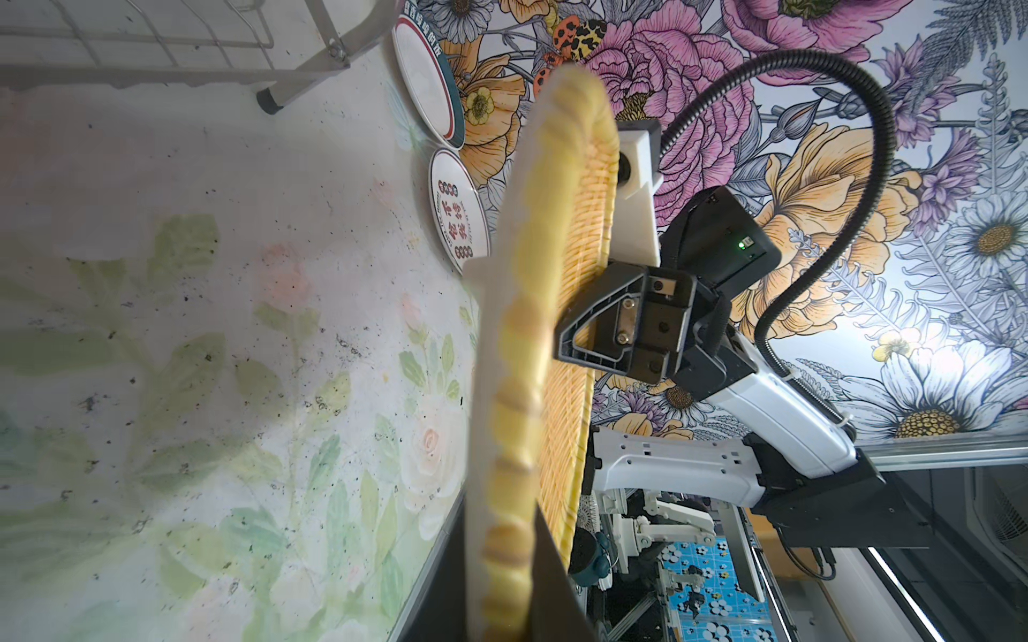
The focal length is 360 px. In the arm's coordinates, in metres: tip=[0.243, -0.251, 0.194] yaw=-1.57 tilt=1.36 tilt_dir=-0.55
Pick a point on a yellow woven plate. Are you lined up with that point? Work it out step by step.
Yellow woven plate: at (533, 393)
Where the gripper would land if lowered straight down: (100, 519)
Error right in the image ≈ -0.037 m, ignoring height (the point only appears right of the landing spot because of the viewpoint)
Error up in the image ≈ 0.017 m
Image right, in the arm's axes = (cos(yaw), sin(yaw)) = (cos(-1.57), sin(-1.57)) = (0.001, -1.000)
Image up, in the arm's axes = (-sin(yaw), cos(yaw)) = (1.000, 0.001)
Move = error right · image right + error up · image up = -0.037 · (0.001, -1.000) + 0.017 · (1.000, 0.001) = (0.017, 0.037) m
Goal = tip + move = (0.243, -0.251) + (0.017, 0.037) = (0.260, -0.214) m
Distance to move = √(0.017² + 0.037²) = 0.041 m
Lined up (within 0.02 m)? 0.041 ≥ 0.02, so no
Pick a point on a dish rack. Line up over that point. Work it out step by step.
Dish rack: at (119, 43)
Where the gripper would land if lowered straight down: (100, 519)
Error right in the image ≈ -0.083 m, ignoring height (the point only appears right of the landing spot because of the viewpoint)
Error up in the image ≈ 0.217 m
Image right, in the arm's axes = (cos(yaw), sin(yaw)) = (cos(-1.57), sin(-1.57)) = (0.001, -1.000)
Image up, in the arm's axes = (-sin(yaw), cos(yaw)) = (1.000, 0.001)
Move = error right · image right + error up · image up = -0.083 · (0.001, -1.000) + 0.217 · (1.000, 0.001) = (0.217, 0.083) m
Goal = tip + move = (0.243, -0.251) + (0.217, 0.083) = (0.460, -0.168) m
Distance to move = √(0.217² + 0.083²) = 0.232 m
Lined up already (within 0.02 m)? 0.232 ≥ 0.02, so no
